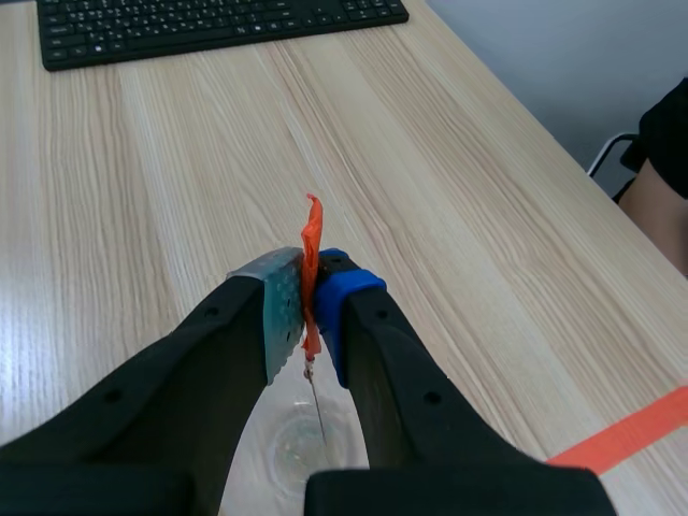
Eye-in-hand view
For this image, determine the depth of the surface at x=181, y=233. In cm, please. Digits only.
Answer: 34.7
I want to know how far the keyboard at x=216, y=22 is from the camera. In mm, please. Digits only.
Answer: 484
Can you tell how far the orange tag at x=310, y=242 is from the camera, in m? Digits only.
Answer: 0.122
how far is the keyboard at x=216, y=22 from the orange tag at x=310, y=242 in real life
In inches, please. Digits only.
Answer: 18.7
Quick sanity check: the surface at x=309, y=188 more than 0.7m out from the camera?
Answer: nope
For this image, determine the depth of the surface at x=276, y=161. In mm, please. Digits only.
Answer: 398
